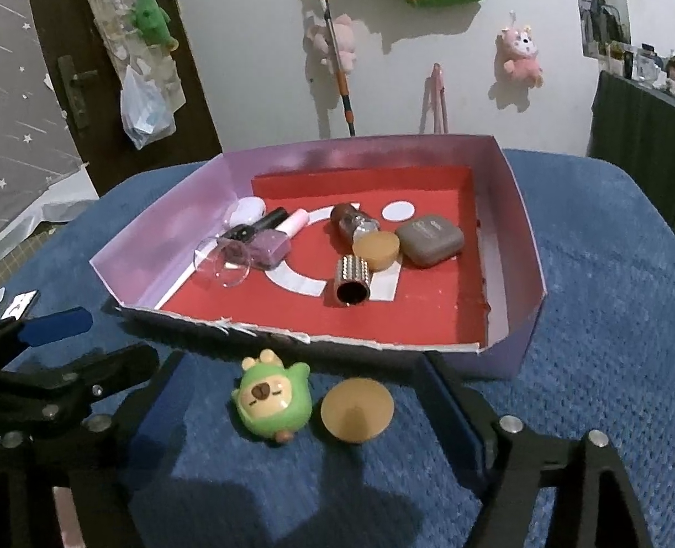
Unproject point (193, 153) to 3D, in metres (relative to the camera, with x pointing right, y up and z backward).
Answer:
(-0.634, 0.540, -1.338)

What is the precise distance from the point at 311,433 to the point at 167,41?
142.3 cm

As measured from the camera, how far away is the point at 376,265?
0.851ft

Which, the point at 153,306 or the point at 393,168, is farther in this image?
the point at 393,168

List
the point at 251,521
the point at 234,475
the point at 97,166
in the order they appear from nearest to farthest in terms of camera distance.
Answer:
1. the point at 251,521
2. the point at 234,475
3. the point at 97,166

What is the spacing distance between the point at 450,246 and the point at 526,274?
0.089 meters

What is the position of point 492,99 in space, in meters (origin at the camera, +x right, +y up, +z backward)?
(0.670, 0.721, -1.180)

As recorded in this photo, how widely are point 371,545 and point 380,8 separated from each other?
4.846 ft

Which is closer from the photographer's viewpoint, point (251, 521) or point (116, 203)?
point (251, 521)

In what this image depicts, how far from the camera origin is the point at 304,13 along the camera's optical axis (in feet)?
3.534

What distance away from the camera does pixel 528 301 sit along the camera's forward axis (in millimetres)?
160

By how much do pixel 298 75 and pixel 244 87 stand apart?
264 millimetres

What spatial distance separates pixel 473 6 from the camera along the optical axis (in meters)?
0.935

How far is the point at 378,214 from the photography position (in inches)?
13.08

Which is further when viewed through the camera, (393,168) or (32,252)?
(32,252)

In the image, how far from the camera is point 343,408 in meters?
0.166

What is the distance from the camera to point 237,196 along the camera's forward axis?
0.414 meters

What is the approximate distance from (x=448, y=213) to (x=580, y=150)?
1459 millimetres

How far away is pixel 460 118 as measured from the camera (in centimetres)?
127.1

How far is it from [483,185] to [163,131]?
1121mm

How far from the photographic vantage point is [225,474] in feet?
0.512

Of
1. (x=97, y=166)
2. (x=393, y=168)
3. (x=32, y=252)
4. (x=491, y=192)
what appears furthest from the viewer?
(x=97, y=166)

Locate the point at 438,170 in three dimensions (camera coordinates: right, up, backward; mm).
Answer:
(104, 104, -323)
